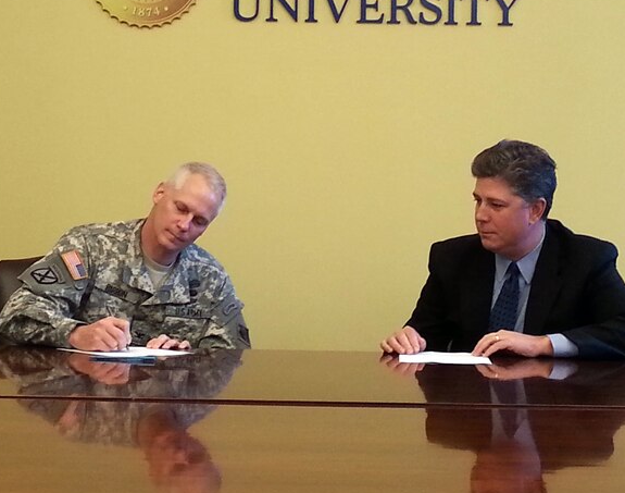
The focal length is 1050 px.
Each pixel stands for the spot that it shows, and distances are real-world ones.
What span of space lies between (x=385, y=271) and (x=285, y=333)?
0.46m

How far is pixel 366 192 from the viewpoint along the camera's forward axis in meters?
4.05

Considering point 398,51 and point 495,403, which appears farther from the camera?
point 398,51

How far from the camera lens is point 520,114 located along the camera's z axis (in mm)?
4022

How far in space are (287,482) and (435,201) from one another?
2696mm

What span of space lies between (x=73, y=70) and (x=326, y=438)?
2.71 metres

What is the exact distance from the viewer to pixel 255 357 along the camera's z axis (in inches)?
110

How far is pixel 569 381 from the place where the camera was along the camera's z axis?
2.43 meters

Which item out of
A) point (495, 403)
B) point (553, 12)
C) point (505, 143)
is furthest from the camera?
point (553, 12)

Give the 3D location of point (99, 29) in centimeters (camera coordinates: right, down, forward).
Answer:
(-83, -84, 406)

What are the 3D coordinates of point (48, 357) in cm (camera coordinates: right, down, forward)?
(-67, 28, 271)

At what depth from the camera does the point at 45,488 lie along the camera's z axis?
1.39 metres

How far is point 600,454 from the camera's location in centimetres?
165

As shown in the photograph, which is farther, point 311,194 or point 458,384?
point 311,194

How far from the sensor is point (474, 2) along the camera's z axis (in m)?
3.99

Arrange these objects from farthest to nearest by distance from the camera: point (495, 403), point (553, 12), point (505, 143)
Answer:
point (553, 12), point (505, 143), point (495, 403)

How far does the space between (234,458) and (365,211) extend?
8.34 ft

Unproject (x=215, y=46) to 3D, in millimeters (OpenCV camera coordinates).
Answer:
(-374, -772, 4035)

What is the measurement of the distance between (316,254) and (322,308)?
8.3 inches

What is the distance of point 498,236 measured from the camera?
125 inches

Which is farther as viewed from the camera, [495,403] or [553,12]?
[553,12]

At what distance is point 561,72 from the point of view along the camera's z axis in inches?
158

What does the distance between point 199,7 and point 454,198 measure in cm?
123
